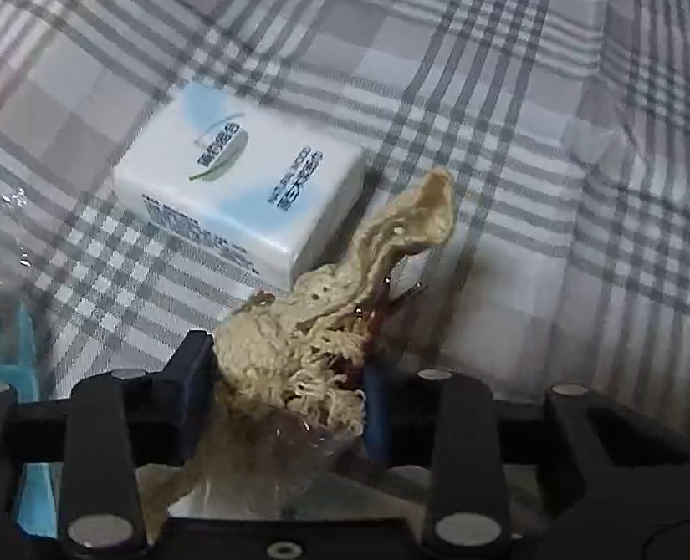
[request] How far into the scene is the surface at (224, 146), counting from the camera?
[reply] about 19.9 cm
[request] How far into the scene is the surface at (672, 12), counting from the camera?
[reply] about 30.2 cm
[request] How far into the scene is the surface at (256, 244), counting from the camera?
[reply] about 18.5 cm
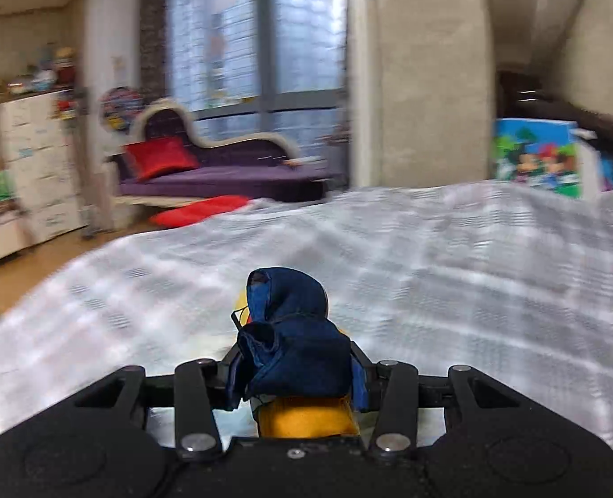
[request] How far into the scene is the surface at (257, 213), counting from the camera?
[reply] about 76.1 cm
[request] How far into the scene is the surface at (322, 114), counting from the camera?
[reply] about 195.7 cm
[request] How far into the scene is the surface at (81, 231), counting from the camera?
[reply] about 217.4 cm
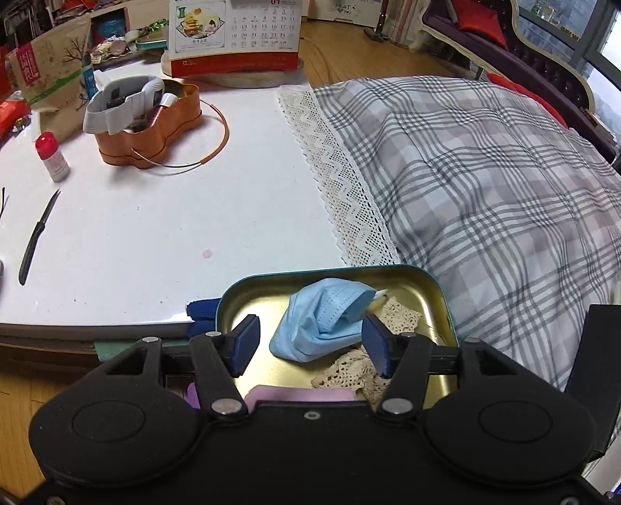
[request] How far into the scene is the surface at (349, 188), counting from the camera?
[reply] about 35.4 cm
[request] How far into the scene is the surface at (240, 184), counting from the camera?
[reply] about 34.7 cm
[request] How far into the scene is the surface at (243, 149), counting from the camera?
[reply] about 38.2 cm
